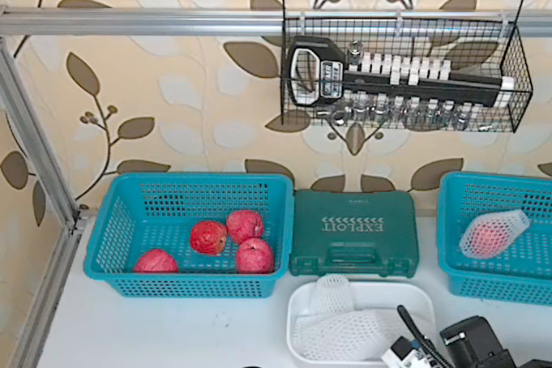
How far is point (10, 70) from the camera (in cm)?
101.1
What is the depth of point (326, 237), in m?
1.13
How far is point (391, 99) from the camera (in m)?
0.89
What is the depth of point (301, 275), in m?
1.11
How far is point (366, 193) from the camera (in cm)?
122.0
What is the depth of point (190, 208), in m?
1.20
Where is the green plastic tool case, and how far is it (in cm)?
(334, 233), 114.0 cm
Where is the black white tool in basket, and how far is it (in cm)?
(370, 85), 84.8 cm
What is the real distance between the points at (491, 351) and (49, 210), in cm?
93.0
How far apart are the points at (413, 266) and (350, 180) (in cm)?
22.8
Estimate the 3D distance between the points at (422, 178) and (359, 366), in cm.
45.1
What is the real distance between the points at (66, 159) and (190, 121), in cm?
27.6
